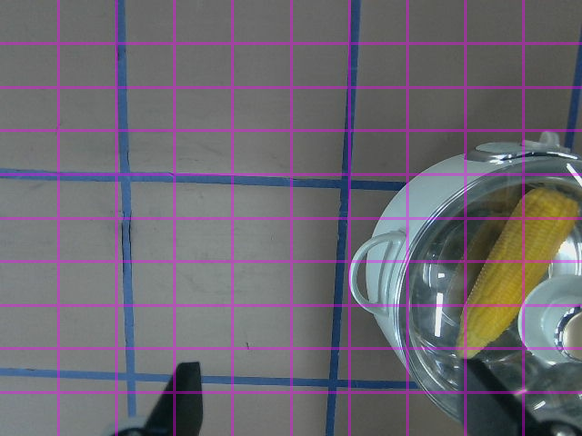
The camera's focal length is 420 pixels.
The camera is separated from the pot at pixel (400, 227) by 365 millimeters.
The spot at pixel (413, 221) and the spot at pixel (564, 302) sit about 121 millimeters from each other.
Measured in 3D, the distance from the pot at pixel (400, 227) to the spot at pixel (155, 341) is 312 millimeters.
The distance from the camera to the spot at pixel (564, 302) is 299 millimeters.
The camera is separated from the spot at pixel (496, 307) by 387 millimeters.
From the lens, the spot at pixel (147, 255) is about 470 millimeters away.
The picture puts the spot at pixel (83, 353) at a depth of 489 millimeters.
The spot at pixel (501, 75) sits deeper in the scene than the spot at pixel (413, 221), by 93 millimeters.
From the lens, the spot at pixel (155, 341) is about 487 millimeters away.
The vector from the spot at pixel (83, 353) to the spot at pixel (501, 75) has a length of 559 millimeters.
